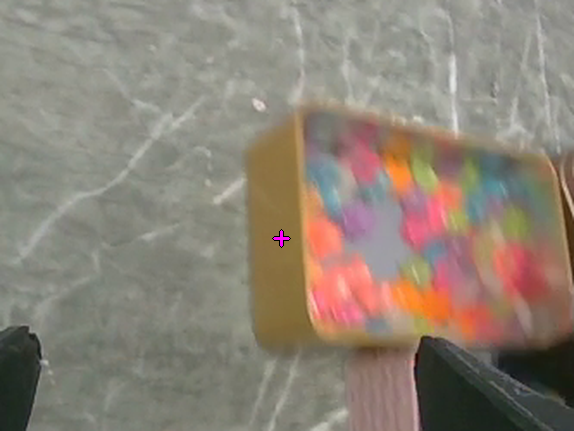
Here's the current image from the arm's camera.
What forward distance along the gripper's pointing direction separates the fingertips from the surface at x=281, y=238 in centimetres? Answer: 13.6
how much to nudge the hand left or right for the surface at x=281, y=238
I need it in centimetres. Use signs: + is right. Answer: 1.8
